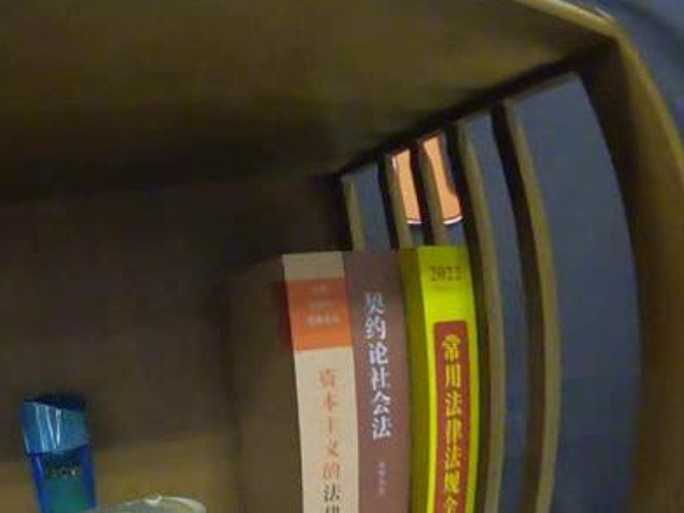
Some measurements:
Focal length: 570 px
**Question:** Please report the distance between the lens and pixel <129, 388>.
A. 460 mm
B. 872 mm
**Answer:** A

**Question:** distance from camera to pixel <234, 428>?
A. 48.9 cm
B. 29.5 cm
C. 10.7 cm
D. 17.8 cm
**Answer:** A

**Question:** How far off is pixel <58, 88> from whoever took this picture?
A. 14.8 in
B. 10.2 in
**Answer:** B

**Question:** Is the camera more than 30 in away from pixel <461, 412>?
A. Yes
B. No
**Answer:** B

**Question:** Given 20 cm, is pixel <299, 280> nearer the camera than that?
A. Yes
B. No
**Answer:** B

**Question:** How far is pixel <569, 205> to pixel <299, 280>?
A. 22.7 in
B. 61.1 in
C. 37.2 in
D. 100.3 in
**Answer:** C

